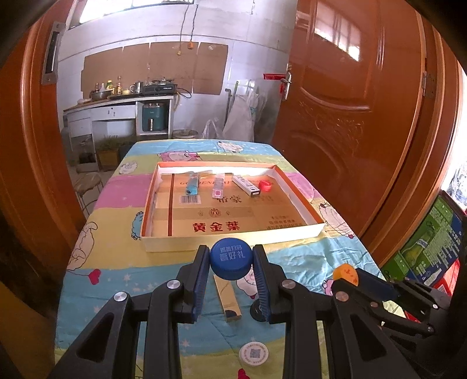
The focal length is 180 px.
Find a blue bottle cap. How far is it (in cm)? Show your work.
Position in the image: (231, 255)
Endpoints: (231, 237), (231, 280)
Span in the image = 280 - 237 = 43 px
Actual span ≈ 2.9 cm
Distance from the camera = focal length · actual span / span in the image = 180 · 2.9 / 43 = 12.1 cm
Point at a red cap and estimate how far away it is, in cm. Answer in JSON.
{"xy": [265, 186], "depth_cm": 39.7}
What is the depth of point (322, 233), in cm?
31.3
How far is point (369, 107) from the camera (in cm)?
42.8
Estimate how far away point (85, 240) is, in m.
0.212
